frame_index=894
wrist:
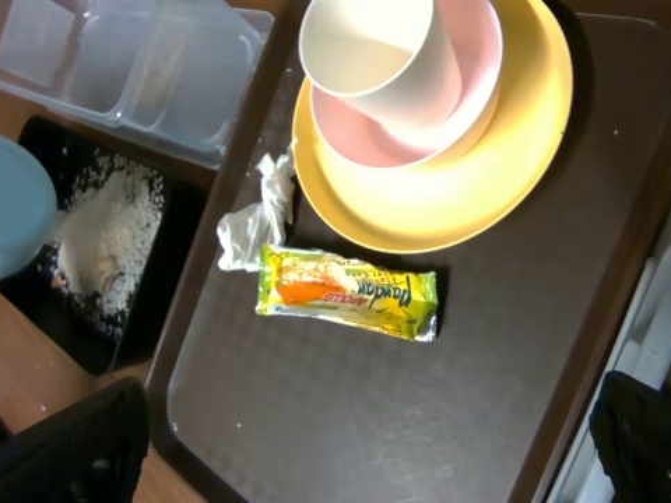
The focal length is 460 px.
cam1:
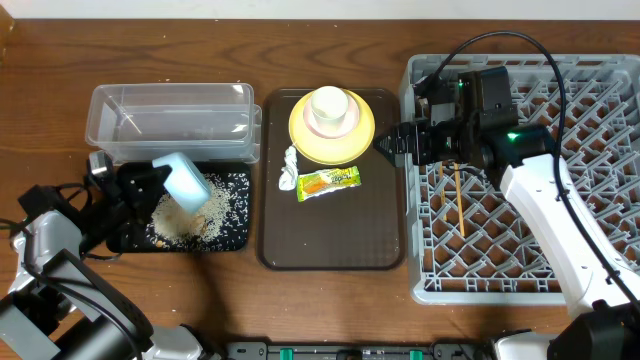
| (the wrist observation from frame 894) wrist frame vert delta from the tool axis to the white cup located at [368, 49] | Up: 6.8 centimetres. |
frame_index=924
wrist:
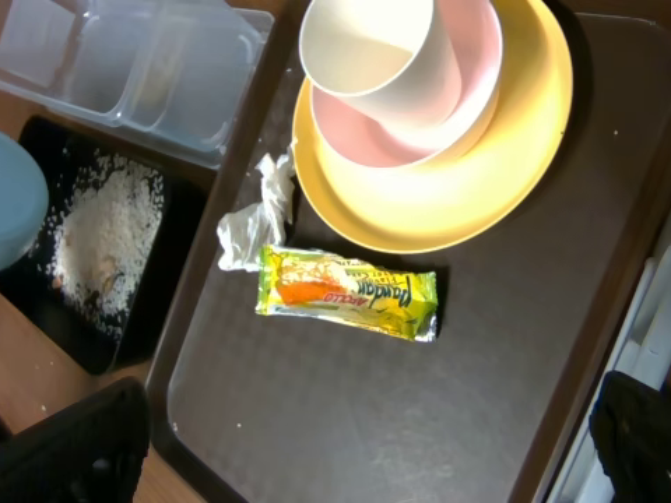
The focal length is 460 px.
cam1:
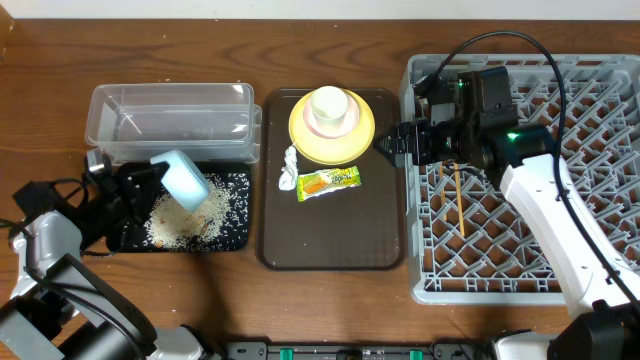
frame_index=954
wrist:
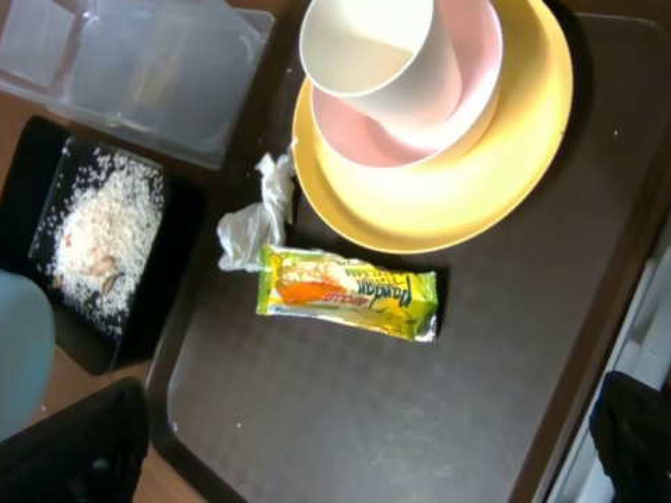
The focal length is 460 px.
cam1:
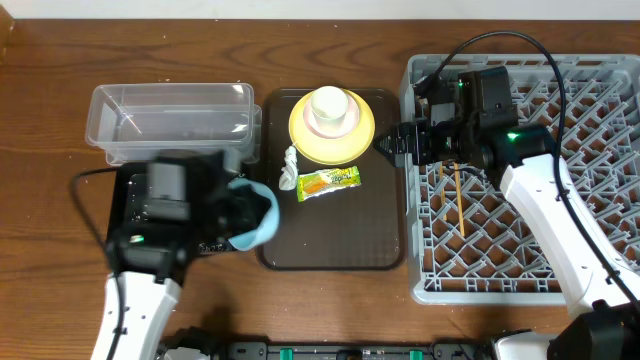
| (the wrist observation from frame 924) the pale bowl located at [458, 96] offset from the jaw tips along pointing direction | 19.4 centimetres. |
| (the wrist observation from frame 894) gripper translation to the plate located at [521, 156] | Right: 9.1 centimetres, up: 1.2 centimetres, forward: 19.1 centimetres. |
